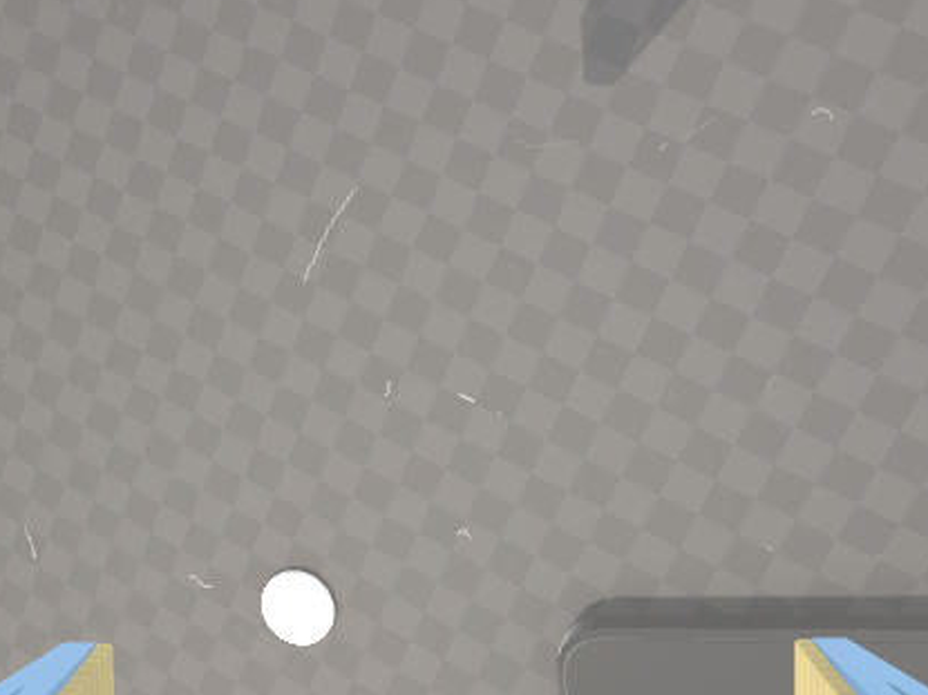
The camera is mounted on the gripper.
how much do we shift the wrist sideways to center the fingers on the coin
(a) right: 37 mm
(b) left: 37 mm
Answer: b
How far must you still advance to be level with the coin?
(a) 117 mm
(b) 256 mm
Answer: a
